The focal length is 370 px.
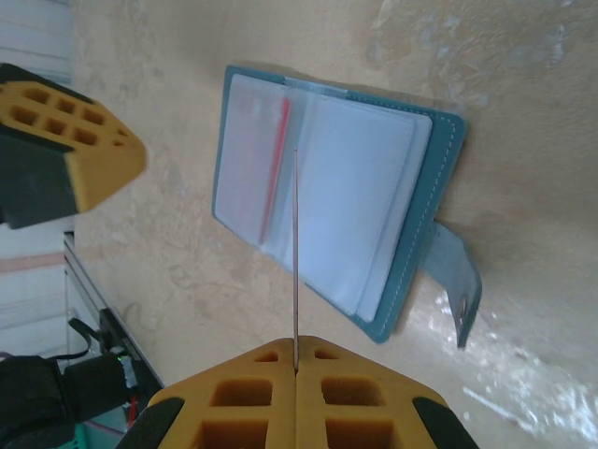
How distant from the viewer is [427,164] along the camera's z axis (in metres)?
0.146

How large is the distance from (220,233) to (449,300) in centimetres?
17.1

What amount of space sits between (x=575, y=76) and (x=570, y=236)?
1.97 inches

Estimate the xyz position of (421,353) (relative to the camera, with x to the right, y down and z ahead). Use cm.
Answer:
(5.5, 5.8, 16.2)

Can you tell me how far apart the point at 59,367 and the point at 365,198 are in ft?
1.331

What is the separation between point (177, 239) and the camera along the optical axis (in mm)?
321

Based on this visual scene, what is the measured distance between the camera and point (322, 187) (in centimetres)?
18.3

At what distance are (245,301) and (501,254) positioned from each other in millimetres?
171

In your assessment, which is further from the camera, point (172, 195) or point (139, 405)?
point (139, 405)

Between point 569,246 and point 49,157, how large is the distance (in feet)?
0.651

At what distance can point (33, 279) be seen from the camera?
630 mm

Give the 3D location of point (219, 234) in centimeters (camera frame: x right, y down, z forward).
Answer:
(-5.7, 0.9, 27.2)

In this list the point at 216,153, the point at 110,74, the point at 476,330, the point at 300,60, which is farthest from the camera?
the point at 110,74

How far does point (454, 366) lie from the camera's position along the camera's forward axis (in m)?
0.152

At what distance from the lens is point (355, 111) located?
16.6 centimetres

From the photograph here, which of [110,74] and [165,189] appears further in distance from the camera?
[110,74]

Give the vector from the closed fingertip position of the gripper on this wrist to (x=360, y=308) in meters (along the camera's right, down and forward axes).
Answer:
(0.029, 0.007, 0.080)

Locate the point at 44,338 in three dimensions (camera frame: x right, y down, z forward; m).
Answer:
(-0.468, 0.215, 0.676)

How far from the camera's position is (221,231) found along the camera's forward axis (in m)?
0.270

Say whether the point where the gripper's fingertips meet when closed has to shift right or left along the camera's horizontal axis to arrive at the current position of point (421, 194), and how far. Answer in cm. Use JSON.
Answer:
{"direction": "right", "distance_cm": 5.0}

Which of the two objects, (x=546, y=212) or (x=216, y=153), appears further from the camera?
(x=216, y=153)

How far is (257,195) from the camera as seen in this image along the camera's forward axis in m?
0.226

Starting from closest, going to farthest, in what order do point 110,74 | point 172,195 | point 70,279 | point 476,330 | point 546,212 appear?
point 546,212 < point 476,330 < point 172,195 < point 110,74 < point 70,279

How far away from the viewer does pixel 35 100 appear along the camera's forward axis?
0.564 feet

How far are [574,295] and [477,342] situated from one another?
39mm

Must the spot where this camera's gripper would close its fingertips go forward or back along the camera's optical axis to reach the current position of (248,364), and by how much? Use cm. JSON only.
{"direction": "back", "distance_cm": 1.8}

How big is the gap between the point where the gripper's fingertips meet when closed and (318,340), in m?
0.009
